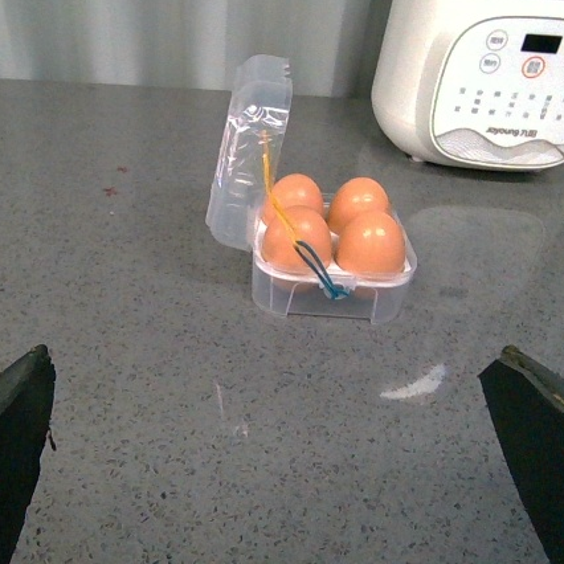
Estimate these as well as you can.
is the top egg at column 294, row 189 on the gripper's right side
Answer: Yep
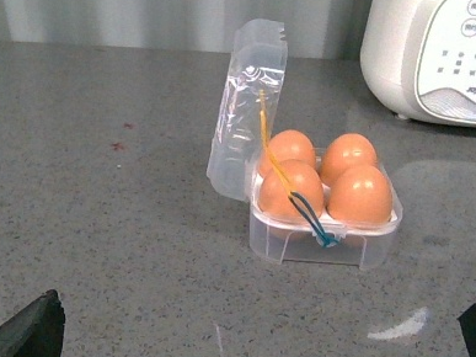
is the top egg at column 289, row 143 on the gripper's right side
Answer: Yep
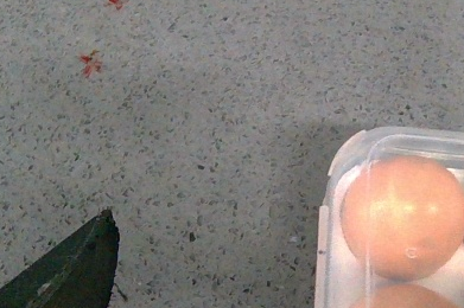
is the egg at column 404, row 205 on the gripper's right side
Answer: Yep
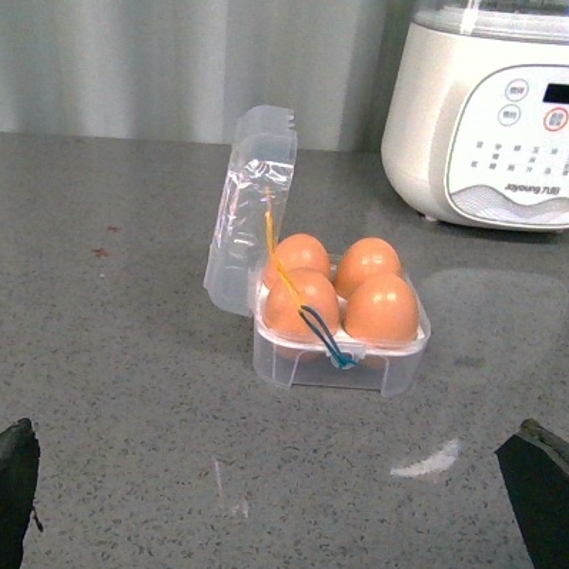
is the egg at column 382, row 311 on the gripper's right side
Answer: Yep
